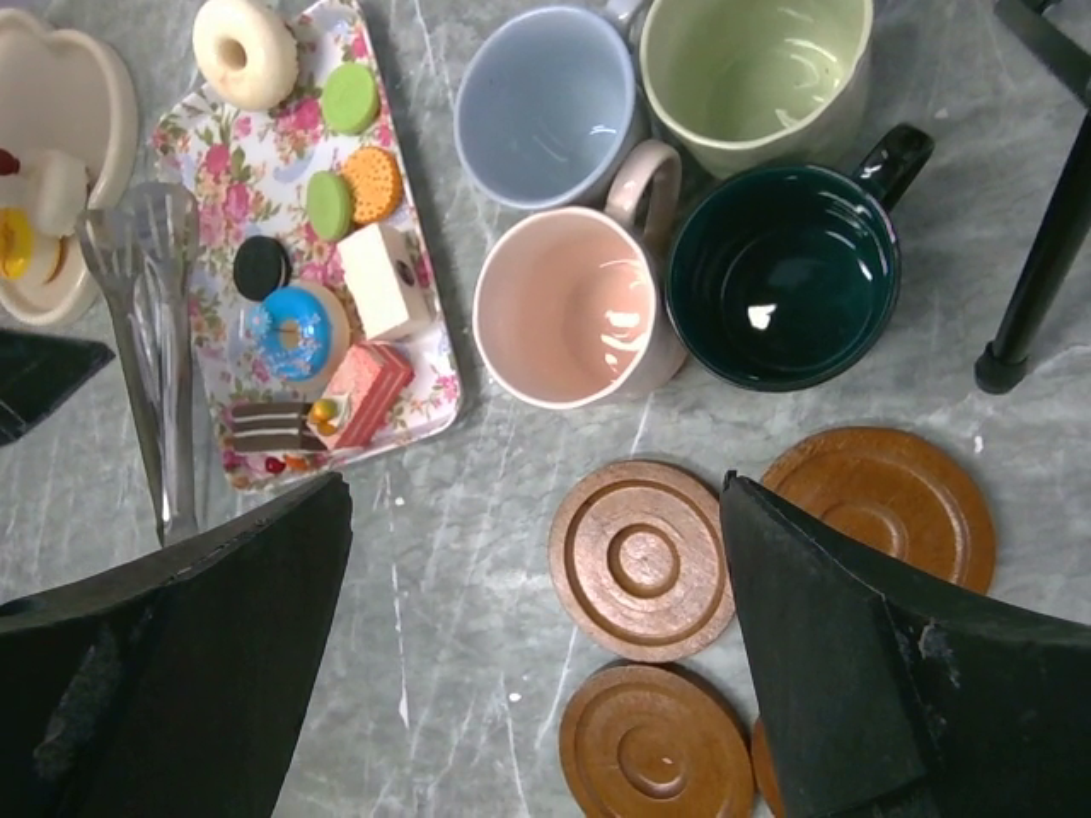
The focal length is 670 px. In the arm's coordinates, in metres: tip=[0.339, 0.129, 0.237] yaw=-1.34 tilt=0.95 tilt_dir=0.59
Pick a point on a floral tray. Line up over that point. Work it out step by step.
Floral tray: pixel (248, 166)
Spot straight below the gripper: (741, 438)
Gap right in the image ≈ -0.349 m
Gap up in the image ≈ 0.191 m
Image right, in the arm's axes = (cos(yaw), sin(yaw)) = (cos(-1.34), sin(-1.34)) = (0.229, -0.973)
Image up, in the arm's axes = (-sin(yaw), cos(yaw)) = (0.973, 0.229)
Move = gap right × image right + gap up × image up = -0.349 × (0.229, -0.973) + 0.191 × (0.973, 0.229) = (0.106, 0.383) m
New position = tip + move = (0.339, 0.129) + (0.106, 0.383) = (0.445, 0.512) m
Length of the move = √(0.106² + 0.383²) = 0.397 m
Lined up to begin with (within 0.02 m)? 0.397 ≥ 0.02, so no
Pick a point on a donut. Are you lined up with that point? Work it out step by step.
Donut: pixel (244, 46)
Spot straight below the gripper: (741, 438)
Gap right in the image ≈ -0.305 m
Gap up in the image ≈ 0.250 m
Image right, in the arm's axes = (cos(yaw), sin(yaw)) = (cos(-1.34), sin(-1.34)) = (0.229, -0.973)
Image up, in the arm's axes = (-sin(yaw), cos(yaw)) = (0.973, 0.229)
Move = gap right × image right + gap up × image up = -0.305 × (0.229, -0.973) + 0.250 × (0.973, 0.229) = (0.173, 0.354) m
New position = tip + move = (0.339, 0.129) + (0.173, 0.354) = (0.512, 0.483) m
Length of the move = √(0.173² + 0.354²) = 0.394 m
Lined up (within 0.02 m)? 0.394 ≥ 0.02, so no
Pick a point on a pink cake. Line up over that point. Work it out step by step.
Pink cake: pixel (369, 382)
Spot straight below the gripper: (741, 438)
Gap right in the image ≈ -0.211 m
Gap up in the image ≈ 0.031 m
Image right, in the arm's axes = (cos(yaw), sin(yaw)) = (cos(-1.34), sin(-1.34)) = (0.229, -0.973)
Image up, in the arm's axes = (-sin(yaw), cos(yaw)) = (0.973, 0.229)
Move = gap right × image right + gap up × image up = -0.211 × (0.229, -0.973) + 0.031 × (0.973, 0.229) = (-0.018, 0.212) m
New position = tip + move = (0.339, 0.129) + (-0.018, 0.212) = (0.321, 0.341) m
Length of the move = √((-0.018)² + 0.212²) = 0.213 m
Lined up to begin with (within 0.02 m)? 0.213 ≥ 0.02, so no
